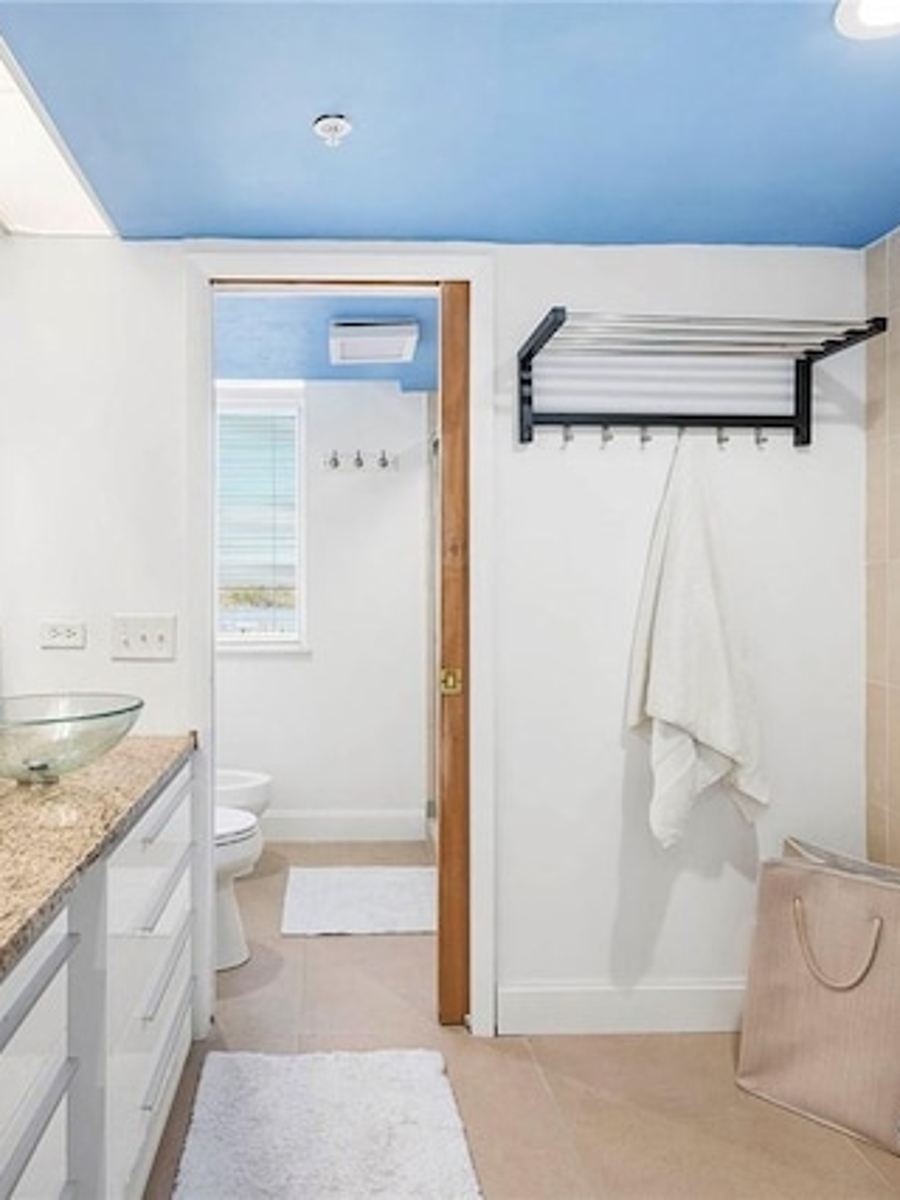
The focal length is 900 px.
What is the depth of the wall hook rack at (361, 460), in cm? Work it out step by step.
Endpoints: (323, 460), (400, 458)
True size ≈ 35.6 cm
Size in the image = √((400 − 323)² + (460 − 458)²) = 77 px
Depth = focal length × true size ÷ size in the image = 900 × 35.6 ÷ 77 = 416.1 cm
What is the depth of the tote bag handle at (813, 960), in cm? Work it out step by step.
Endpoints: (793, 899), (857, 988)
True size ≈ 24.9 cm
Size in the image = √((857 − 793)² + (988 − 899)²) = 110 px
Depth = focal length × true size ÷ size in the image = 900 × 24.9 ÷ 110 = 203.7 cm
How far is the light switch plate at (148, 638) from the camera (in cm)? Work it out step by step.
Endpoints: (110, 636), (177, 636)
True size ≈ 17.1 cm
Size in the image = 177 − 110 = 67 px
Depth = focal length × true size ÷ size in the image = 900 × 17.1 ÷ 67 = 229.7 cm
